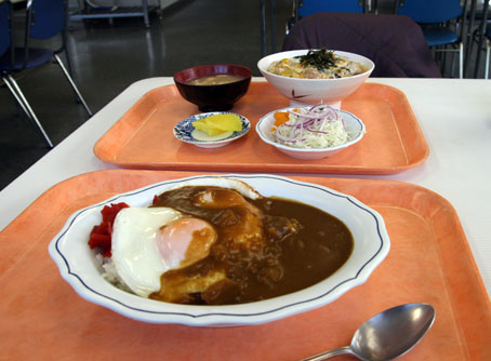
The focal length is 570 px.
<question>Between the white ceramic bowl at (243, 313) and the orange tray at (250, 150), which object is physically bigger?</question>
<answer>The orange tray</answer>
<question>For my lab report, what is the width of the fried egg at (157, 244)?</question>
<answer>92mm</answer>
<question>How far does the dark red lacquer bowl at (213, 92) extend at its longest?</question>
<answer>104mm</answer>
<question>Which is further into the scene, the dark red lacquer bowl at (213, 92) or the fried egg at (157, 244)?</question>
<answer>The dark red lacquer bowl</answer>
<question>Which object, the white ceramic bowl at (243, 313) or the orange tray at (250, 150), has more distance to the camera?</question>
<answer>The orange tray</answer>
